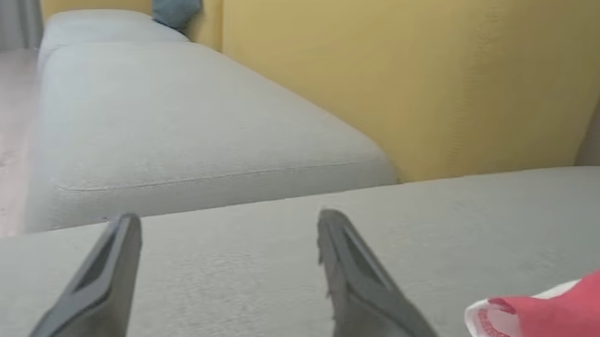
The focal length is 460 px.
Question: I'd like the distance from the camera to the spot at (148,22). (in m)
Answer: The spot at (148,22) sits about 2.001 m away.

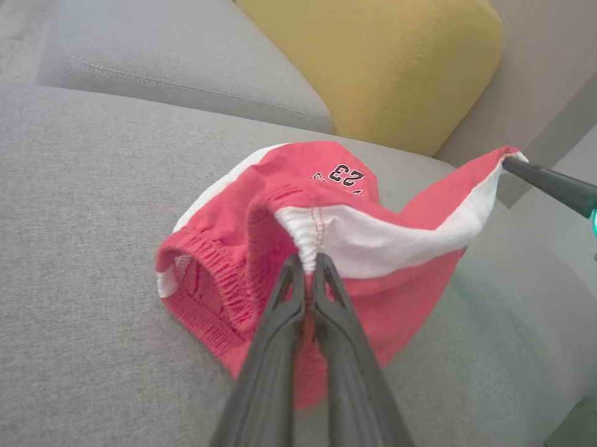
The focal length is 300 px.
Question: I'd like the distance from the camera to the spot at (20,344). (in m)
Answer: The spot at (20,344) sits about 0.148 m away.

